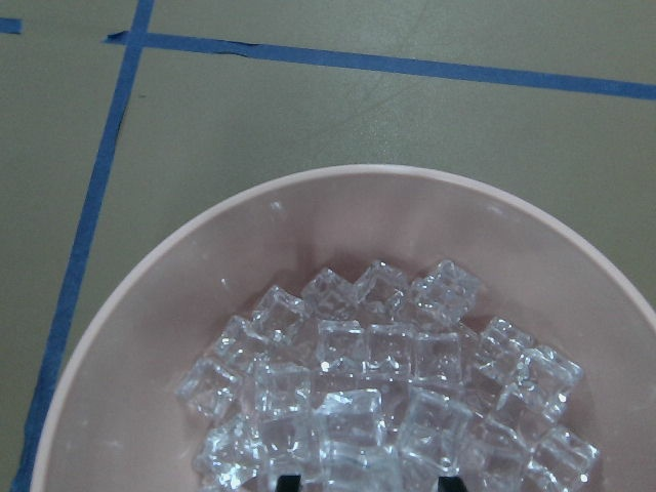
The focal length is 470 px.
### Which has the lower depth value, the surface at (41, 416) or the surface at (177, 403)?
the surface at (177, 403)

### Need depth of the surface at (552, 358) from the camera. In cm, please.
about 18.8 cm

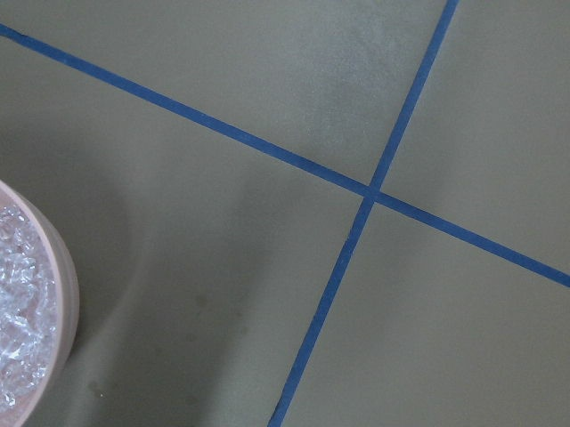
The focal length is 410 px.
### Need depth of the surface at (370, 282) from the camera. In cm, please.
about 35.1 cm

